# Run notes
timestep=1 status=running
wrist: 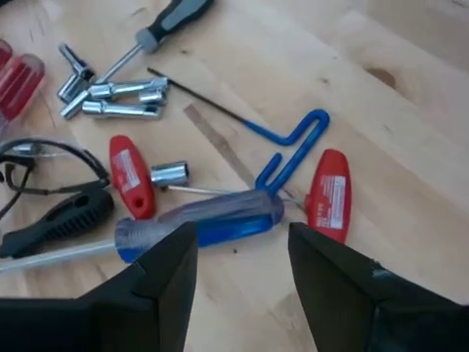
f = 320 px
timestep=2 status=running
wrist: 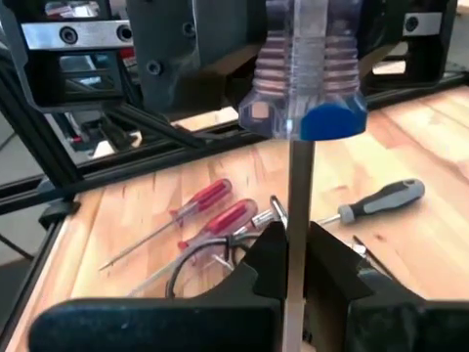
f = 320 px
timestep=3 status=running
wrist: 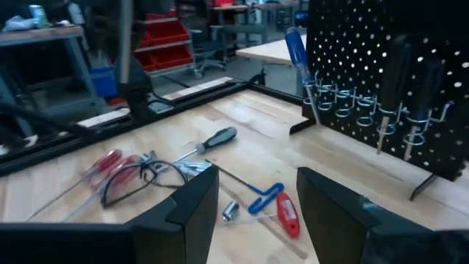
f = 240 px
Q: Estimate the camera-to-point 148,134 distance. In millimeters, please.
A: 610 mm
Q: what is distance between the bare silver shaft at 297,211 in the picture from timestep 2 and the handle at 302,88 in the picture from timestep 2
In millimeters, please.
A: 33 mm
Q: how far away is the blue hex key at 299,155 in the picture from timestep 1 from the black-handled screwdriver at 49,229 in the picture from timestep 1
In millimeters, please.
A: 182 mm
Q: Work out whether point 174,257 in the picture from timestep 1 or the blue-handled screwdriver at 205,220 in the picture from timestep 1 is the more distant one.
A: the blue-handled screwdriver at 205,220 in the picture from timestep 1
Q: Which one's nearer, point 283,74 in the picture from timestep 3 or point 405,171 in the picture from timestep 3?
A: point 405,171 in the picture from timestep 3
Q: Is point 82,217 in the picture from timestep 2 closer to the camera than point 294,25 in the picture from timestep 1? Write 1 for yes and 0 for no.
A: 0
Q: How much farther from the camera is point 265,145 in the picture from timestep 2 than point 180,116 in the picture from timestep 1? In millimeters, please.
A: 274 mm
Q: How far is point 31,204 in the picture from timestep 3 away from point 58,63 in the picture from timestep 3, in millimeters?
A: 3326 mm
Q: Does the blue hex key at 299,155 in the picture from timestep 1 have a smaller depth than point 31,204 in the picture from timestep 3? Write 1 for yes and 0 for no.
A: 1
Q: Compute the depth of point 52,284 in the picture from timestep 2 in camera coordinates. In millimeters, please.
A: 395 mm
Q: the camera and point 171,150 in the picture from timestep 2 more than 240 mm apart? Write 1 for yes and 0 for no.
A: 1
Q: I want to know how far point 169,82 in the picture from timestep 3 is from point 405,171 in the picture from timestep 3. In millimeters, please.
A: 3601 mm
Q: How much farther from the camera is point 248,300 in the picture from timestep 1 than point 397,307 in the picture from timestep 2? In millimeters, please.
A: 150 mm
